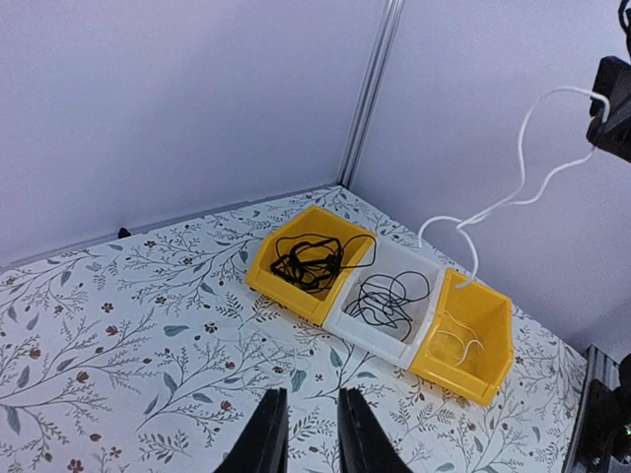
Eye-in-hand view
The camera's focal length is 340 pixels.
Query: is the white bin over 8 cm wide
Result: yes
